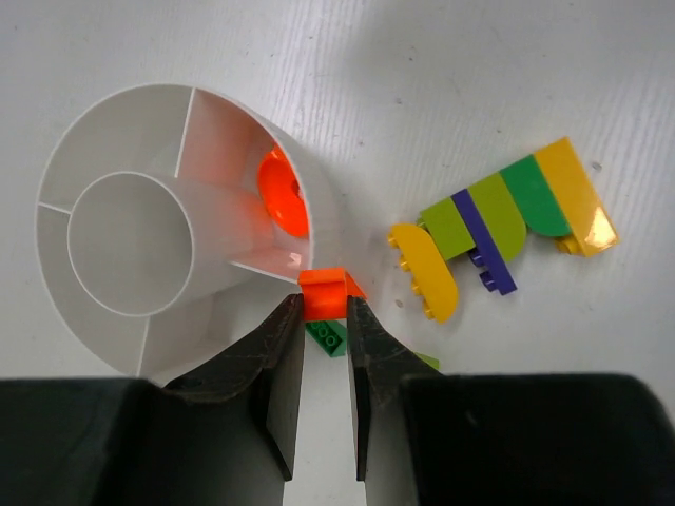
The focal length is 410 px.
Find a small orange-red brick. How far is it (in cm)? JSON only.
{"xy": [329, 291], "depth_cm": 14.1}
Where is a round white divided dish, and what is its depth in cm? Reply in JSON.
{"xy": [63, 191], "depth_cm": 21.3}
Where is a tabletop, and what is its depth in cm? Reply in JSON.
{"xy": [475, 84], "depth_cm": 25.0}
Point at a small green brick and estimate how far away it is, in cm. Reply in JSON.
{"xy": [327, 339], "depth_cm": 26.9}
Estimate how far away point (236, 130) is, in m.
0.23
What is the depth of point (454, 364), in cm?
27.0
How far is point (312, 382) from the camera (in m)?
0.29
